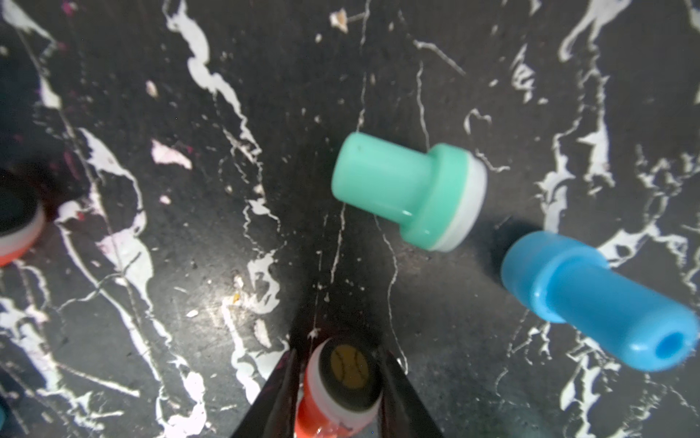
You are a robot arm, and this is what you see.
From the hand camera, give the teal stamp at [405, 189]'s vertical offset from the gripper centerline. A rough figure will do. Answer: Up: 0.07 meters
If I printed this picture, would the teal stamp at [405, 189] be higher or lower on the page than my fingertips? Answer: Higher
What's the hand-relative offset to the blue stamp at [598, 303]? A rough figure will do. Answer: Right: 0.07 meters, up: 0.04 meters, back: 0.01 meters
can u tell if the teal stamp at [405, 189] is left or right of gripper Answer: Right
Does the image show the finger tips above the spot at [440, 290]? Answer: No
